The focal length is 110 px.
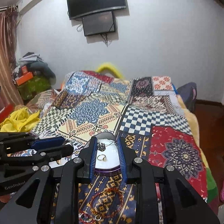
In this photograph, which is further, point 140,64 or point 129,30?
point 140,64

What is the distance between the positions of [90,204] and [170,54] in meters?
1.488

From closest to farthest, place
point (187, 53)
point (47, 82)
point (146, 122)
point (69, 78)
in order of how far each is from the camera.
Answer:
point (146, 122), point (69, 78), point (187, 53), point (47, 82)

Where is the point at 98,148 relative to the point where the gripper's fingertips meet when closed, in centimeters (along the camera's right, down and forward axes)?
(-2.3, 4.5, 10.3)

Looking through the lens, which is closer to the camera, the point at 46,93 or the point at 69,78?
the point at 69,78

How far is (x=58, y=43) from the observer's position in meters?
1.180

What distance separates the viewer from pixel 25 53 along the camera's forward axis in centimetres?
128.6

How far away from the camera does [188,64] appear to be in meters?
1.047

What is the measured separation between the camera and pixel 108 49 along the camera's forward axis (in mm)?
1181

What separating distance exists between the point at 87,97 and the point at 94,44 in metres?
1.021

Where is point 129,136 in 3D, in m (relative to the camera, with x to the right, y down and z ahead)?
(0.047, 0.064, 0.271)

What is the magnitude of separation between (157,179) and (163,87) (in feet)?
2.045

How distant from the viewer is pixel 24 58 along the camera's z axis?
1082 mm

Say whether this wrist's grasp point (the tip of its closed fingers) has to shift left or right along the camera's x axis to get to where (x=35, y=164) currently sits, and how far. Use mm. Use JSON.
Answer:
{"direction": "left", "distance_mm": 77}

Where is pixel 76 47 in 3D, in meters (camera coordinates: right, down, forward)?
(-0.480, -0.897, 1.213)

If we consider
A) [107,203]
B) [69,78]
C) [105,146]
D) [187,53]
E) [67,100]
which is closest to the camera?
[107,203]

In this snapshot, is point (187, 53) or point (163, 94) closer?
point (163, 94)

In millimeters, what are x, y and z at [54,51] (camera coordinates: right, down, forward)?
(-857, -943, 1263)

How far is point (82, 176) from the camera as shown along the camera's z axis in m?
0.064

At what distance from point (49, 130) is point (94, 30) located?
1.245 meters

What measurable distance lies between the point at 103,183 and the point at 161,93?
0.546 meters

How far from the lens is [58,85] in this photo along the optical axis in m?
1.638

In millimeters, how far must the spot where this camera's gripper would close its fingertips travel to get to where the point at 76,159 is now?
56

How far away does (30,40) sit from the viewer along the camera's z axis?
1132 mm

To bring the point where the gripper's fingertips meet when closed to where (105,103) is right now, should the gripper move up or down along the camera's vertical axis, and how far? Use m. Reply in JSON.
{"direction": "up", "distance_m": 0.070}

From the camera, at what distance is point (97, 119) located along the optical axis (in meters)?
0.318

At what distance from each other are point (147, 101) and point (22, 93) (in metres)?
1.826
